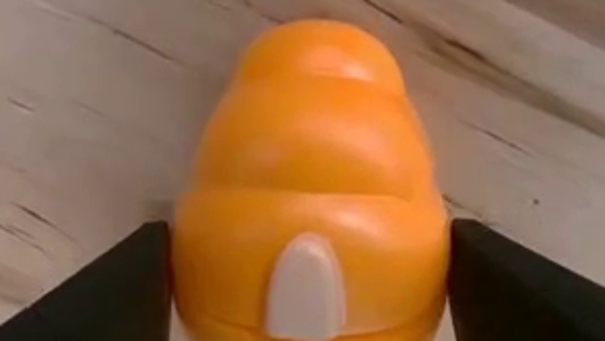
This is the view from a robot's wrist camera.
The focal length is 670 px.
Check which of the point at (362, 178) and the point at (75, 224) is farther from the camera. Answer: The point at (75, 224) is further.
Looking at this photo, what's the depth of the point at (416, 313) in millimetres? Answer: I'd say 95 mm.
Can you tell how far the orange toy fruit at (308, 249) is from the camera in millimetres? Answer: 87 mm.
distance from camera to the point at (172, 145) in millimetres? Answer: The point at (172, 145) sits about 118 mm away.
What depth would a depth sensor at the camera report for the point at (46, 114) in millimetres? Answer: It's about 117 mm away.
